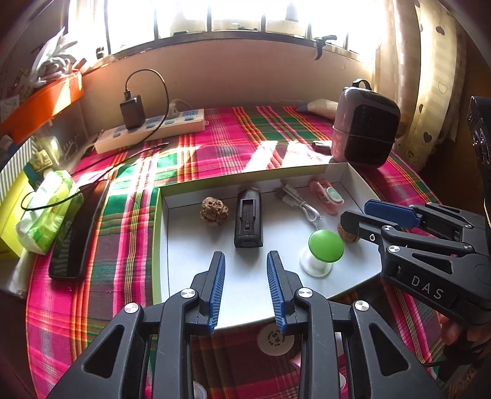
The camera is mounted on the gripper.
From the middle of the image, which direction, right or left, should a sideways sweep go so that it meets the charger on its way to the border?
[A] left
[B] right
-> A
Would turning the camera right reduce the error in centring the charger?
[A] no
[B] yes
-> A
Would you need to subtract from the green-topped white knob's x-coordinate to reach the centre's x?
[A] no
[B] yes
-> B
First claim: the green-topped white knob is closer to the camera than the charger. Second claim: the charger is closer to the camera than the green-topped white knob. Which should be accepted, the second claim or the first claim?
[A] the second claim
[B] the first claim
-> B
